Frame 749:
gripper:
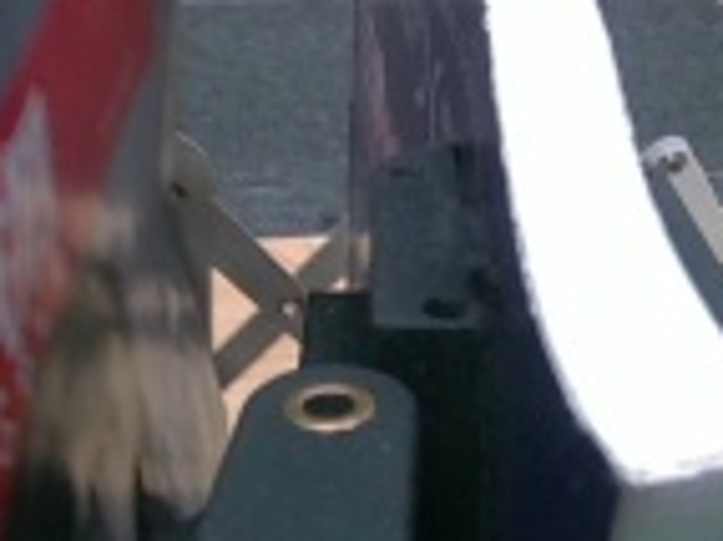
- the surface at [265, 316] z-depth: 313 millimeters
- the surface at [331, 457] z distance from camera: 70 millimeters
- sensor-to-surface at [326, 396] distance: 76 millimeters
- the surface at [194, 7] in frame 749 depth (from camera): 1557 millimeters
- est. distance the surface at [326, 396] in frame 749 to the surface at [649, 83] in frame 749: 1552 millimeters
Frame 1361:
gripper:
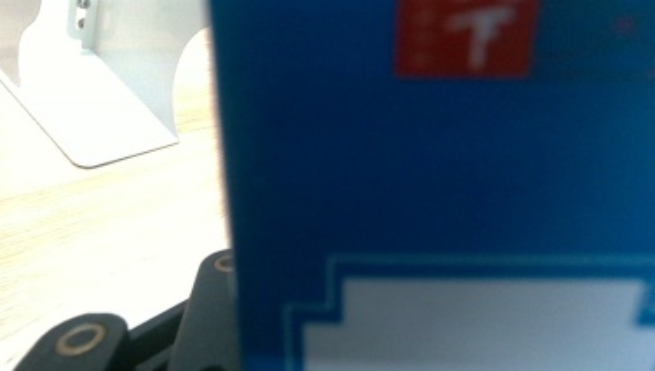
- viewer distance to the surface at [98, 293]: 214 millimeters
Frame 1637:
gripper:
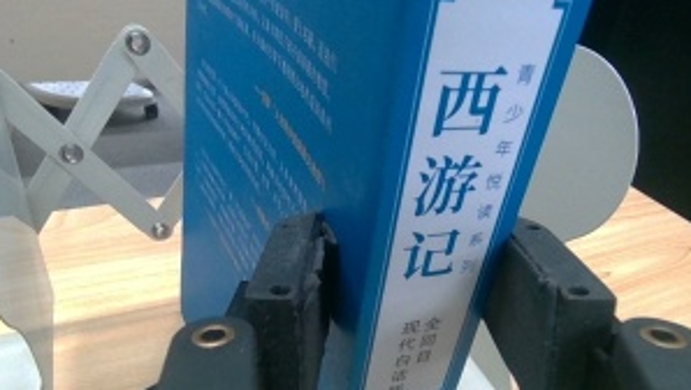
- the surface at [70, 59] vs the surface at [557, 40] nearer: The surface at [557, 40]
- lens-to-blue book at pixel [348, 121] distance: 72 millimeters
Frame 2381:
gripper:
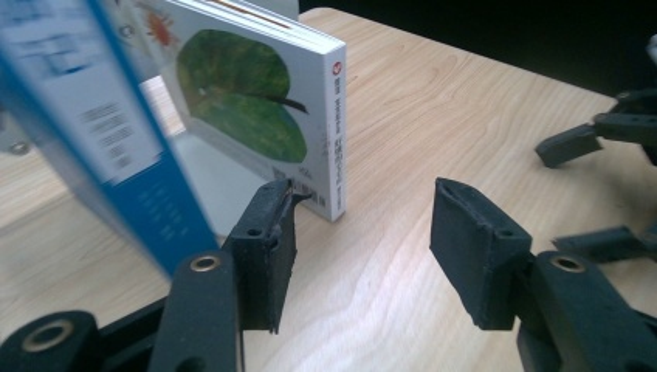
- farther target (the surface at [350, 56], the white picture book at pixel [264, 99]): The surface at [350, 56]
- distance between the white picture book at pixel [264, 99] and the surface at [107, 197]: 117 millimeters
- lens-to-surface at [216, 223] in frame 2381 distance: 246 millimeters
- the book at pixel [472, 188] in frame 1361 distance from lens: 41 millimeters
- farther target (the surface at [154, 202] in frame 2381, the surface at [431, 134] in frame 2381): The surface at [431, 134] in frame 2381
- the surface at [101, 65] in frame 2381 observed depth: 91 millimeters
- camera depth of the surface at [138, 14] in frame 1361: 303 millimeters
